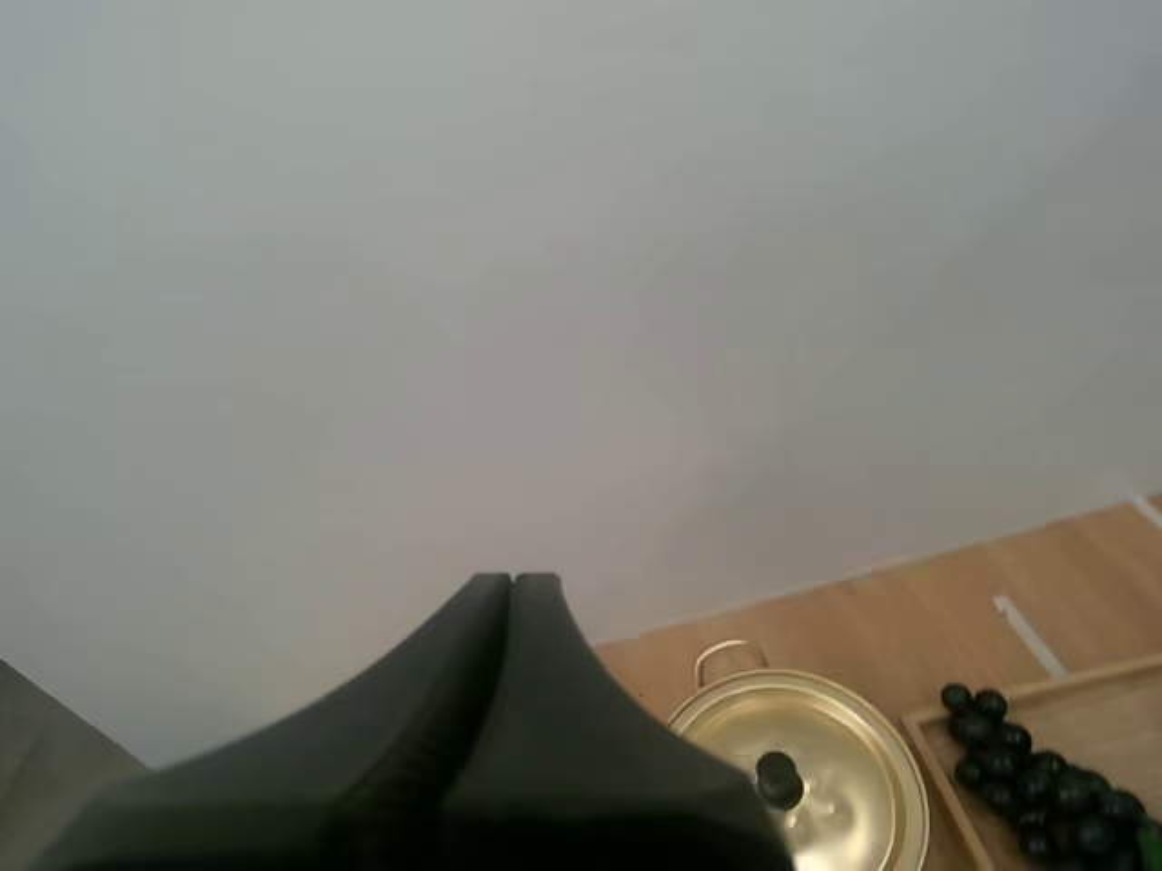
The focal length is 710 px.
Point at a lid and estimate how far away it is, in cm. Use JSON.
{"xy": [832, 772], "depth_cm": 44.1}
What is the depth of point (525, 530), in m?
0.556
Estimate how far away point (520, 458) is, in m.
0.511
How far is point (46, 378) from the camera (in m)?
0.413
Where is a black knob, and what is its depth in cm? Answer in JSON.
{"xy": [781, 784], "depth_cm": 42.1}
